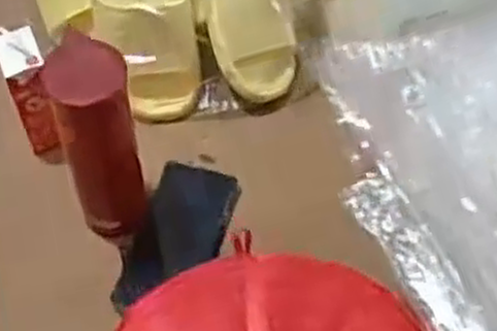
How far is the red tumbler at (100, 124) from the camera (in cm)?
71.8
